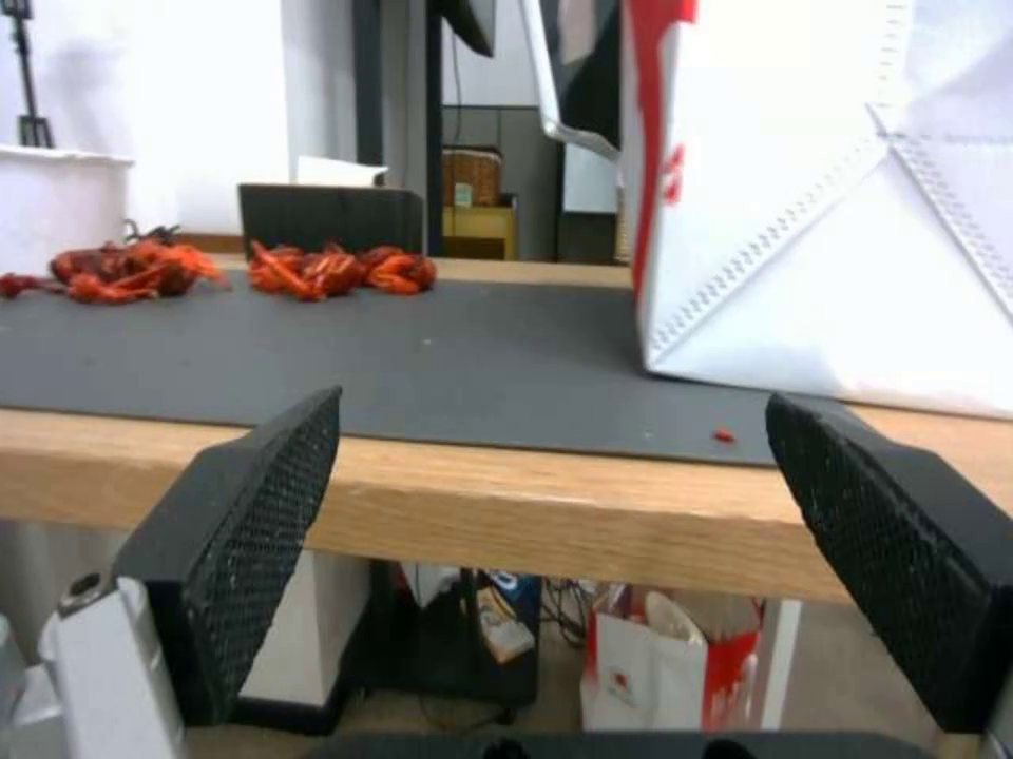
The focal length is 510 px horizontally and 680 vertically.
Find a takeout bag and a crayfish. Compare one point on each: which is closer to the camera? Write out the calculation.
Takeout bag: pixel (818, 149), depth ~ 24.2 cm
Crayfish: pixel (328, 272), depth ~ 46.0 cm
Compare the depths: 24.2 < 46.0
Closer to the camera: takeout bag
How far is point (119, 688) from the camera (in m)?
0.057
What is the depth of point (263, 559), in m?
0.084
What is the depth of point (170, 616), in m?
0.066
